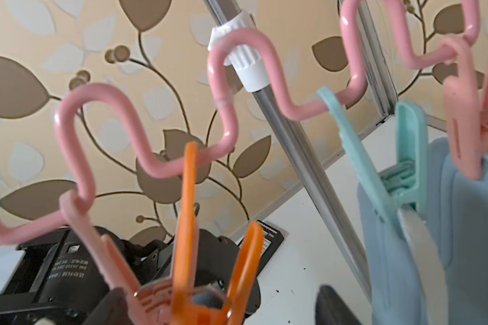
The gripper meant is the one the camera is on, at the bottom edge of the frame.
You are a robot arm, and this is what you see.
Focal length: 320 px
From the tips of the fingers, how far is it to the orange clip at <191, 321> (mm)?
approximately 9 mm
